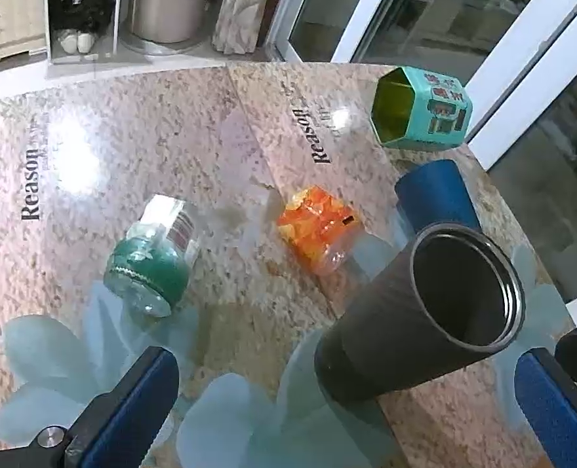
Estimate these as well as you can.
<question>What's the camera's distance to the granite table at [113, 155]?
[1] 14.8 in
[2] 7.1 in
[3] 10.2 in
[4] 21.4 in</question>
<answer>[1]</answer>
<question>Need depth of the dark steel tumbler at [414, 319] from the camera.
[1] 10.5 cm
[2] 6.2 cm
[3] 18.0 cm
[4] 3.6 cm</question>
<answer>[3]</answer>
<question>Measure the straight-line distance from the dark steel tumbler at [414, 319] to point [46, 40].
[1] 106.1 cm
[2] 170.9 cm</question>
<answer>[2]</answer>
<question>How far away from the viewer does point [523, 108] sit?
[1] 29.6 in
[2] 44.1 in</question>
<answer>[1]</answer>
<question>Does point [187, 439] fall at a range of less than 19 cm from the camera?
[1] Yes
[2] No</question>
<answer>[2]</answer>
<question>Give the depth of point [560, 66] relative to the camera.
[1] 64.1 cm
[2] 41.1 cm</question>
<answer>[1]</answer>
